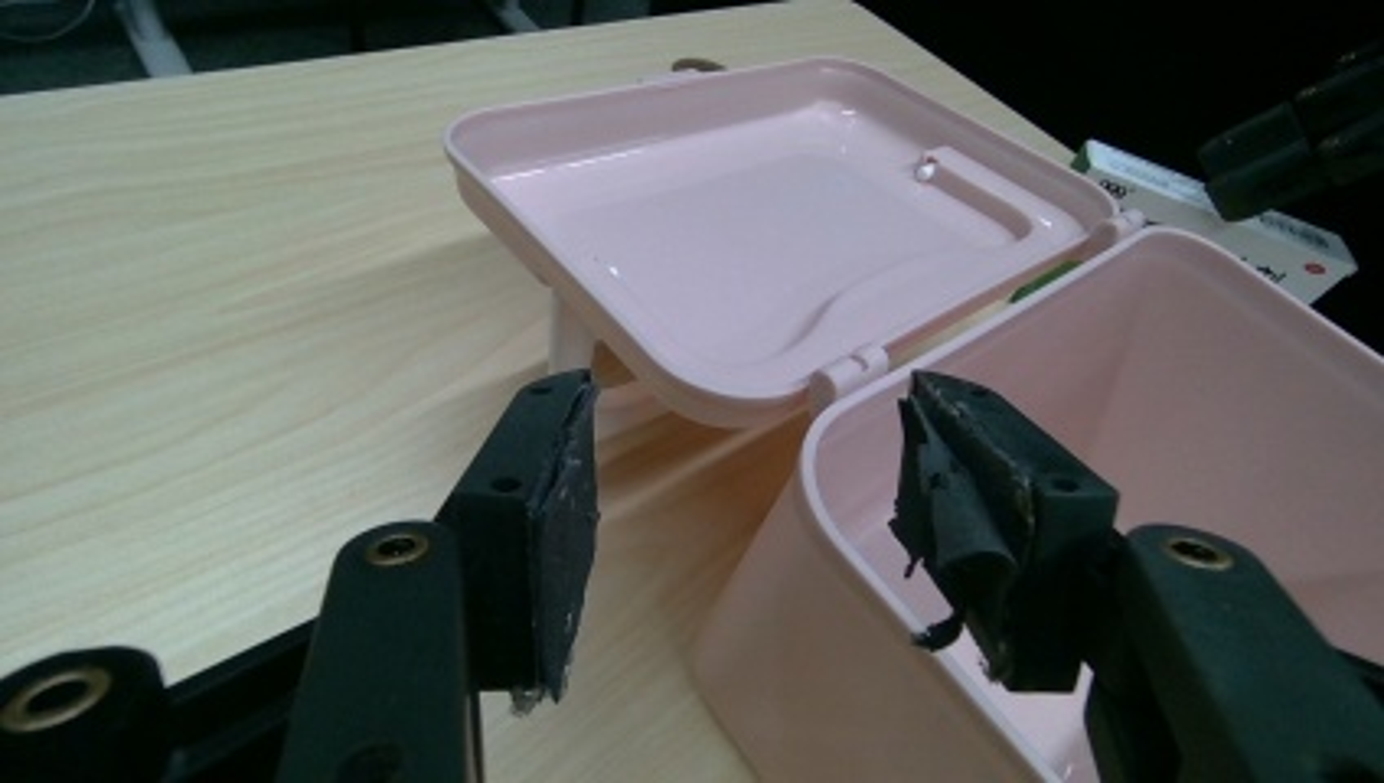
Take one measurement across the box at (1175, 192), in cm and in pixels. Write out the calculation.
Physical size ≈ 14.3 cm
Edge pixels: (1084, 144), (1341, 279)
Size in the image = sqrt((1341 - 1084)^2 + (279 - 144)^2) = 290 px
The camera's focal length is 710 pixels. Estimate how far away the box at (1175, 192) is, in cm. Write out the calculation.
Depth = focal length * physical size / size in the image = 710 * 14.3 / 290 = 35.0 cm
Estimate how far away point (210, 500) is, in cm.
24.3
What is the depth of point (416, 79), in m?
0.430
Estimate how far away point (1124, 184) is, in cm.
35.9
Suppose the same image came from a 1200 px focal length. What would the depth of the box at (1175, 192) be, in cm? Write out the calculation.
Depth = focal length * physical size / size in the image = 1200 * 14.3 / 290 = 59.2 cm
